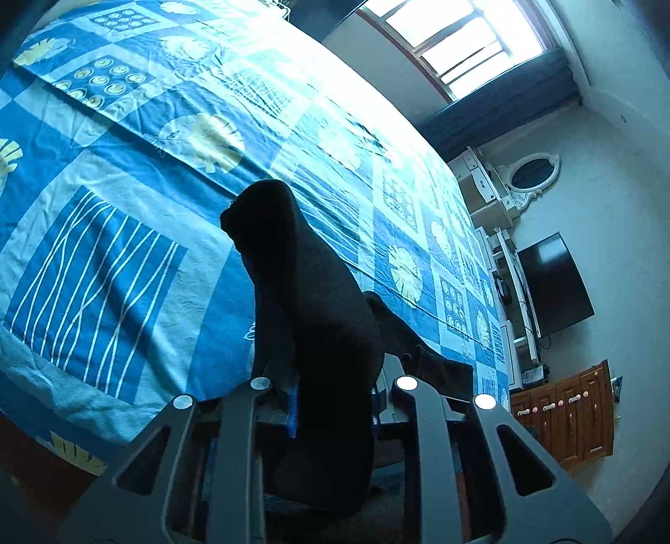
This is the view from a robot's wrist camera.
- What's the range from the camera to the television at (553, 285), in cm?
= 154.7
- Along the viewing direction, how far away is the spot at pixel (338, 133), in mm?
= 574
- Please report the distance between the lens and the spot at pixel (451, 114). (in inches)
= 93.9
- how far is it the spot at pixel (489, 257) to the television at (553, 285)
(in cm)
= 64.6
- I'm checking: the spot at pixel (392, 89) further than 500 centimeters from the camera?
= Nope.
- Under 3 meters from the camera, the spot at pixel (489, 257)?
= Yep.
